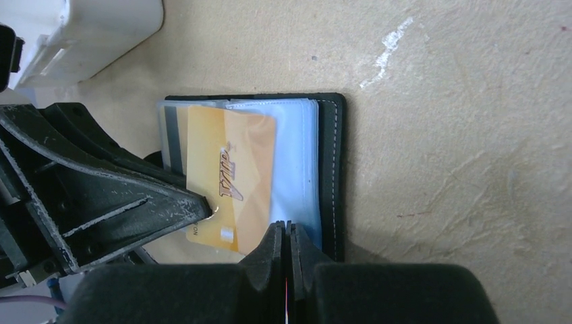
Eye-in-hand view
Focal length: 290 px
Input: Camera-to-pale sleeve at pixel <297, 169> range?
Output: 5.5 in.
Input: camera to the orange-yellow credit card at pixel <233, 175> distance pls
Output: 6.6 in.
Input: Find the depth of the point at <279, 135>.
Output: 5.7 in.
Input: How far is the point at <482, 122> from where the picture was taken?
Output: 3.8 in.
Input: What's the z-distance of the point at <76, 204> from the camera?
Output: 6.7 in.
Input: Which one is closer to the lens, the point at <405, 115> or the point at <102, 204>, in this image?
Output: The point at <405, 115>.
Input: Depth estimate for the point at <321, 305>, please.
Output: 1.6 in.
